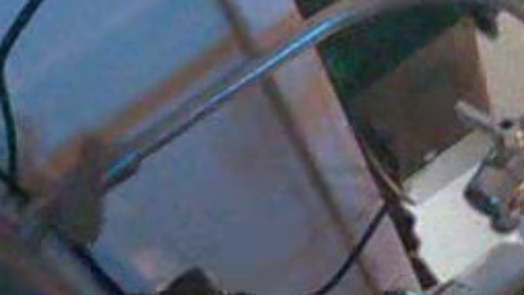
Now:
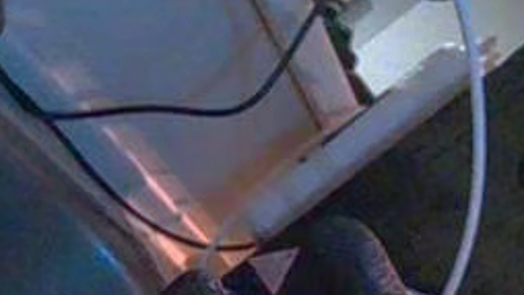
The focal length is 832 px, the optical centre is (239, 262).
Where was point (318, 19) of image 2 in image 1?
[387, 218]
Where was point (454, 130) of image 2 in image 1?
out of view
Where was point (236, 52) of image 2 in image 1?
[307, 242]
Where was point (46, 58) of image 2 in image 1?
[132, 247]
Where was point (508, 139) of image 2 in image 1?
out of view
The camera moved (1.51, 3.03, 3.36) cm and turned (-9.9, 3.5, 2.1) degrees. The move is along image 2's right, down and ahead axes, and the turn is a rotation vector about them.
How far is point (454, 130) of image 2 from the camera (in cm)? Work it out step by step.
Match in image 1: out of view, so can't triangulate
Depth ≈ 69.3 cm
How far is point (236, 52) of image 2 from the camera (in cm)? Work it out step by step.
Match in image 1: (307, 242)
Lens distortion: small
Corrected for the turn = (307, 242) rotated by (9.9, -3.5, -2.1) degrees = (253, 95)
Parallax in y = 95 - 52 = 43 px
Pixels from centre = 95 - 262 = -167 px
Depth = (focal length × move down - pixels from centre × move ahead) / parallax = (832 × 3.03 - (-167) × 3.36) / 43 = (2520.96 - (-561.12)) / 43 = 3082.08 / 43 = 71.7 cm
